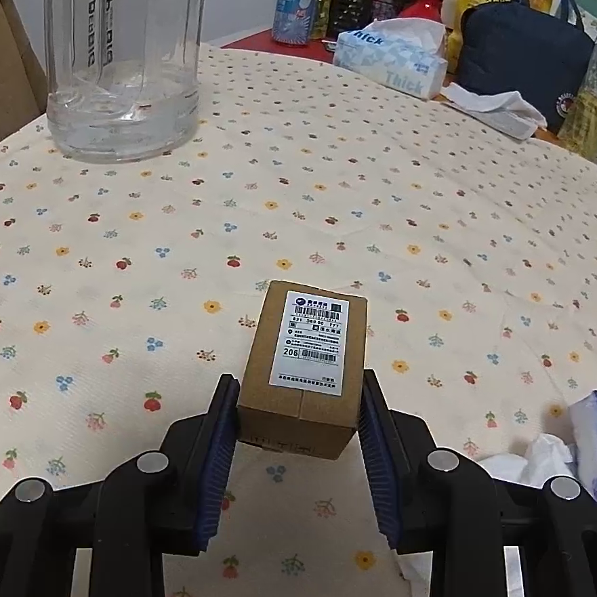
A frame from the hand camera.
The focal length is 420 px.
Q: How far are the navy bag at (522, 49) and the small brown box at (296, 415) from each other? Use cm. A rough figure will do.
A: The distance is about 66 centimeters.
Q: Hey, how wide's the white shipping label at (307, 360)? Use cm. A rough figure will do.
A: Roughly 2 centimeters.
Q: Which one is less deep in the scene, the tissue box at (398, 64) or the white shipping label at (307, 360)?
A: I'd say the white shipping label.
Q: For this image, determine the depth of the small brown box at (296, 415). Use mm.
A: About 100 millimeters from the camera.
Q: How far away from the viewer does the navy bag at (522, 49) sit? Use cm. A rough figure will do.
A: 50 centimeters, roughly.
